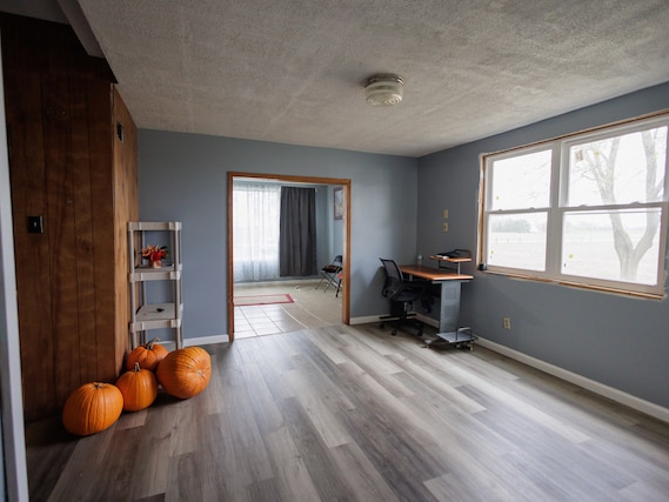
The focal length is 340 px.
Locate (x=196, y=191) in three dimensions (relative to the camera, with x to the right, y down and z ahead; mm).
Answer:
(-1517, -662, 3779)

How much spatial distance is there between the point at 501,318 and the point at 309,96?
2.93 metres

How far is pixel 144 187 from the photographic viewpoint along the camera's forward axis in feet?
11.7

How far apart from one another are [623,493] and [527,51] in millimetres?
2425

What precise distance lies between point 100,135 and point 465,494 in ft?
10.2

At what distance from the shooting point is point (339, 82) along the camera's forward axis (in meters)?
2.40

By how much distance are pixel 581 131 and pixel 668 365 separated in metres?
1.90

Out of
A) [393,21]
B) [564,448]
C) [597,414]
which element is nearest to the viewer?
[393,21]

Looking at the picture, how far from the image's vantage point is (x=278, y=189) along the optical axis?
7746 millimetres

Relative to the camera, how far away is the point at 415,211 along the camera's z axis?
4974 mm

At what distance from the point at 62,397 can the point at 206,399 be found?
37.0 inches

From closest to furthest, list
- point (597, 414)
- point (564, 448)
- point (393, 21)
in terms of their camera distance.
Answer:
point (393, 21), point (564, 448), point (597, 414)

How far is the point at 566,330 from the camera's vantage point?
301cm

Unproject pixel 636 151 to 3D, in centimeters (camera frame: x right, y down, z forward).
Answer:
(233, -77, 260)

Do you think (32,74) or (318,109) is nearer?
(32,74)

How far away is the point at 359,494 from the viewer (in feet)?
5.62

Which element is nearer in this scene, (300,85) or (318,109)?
(300,85)

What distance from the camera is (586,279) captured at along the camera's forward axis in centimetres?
294

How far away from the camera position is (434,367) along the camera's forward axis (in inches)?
129

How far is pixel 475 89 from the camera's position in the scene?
2.50 meters

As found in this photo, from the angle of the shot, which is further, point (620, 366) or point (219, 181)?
point (219, 181)

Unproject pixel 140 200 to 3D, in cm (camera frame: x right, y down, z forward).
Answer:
(-201, -52, 355)

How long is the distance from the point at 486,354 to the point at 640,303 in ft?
4.82
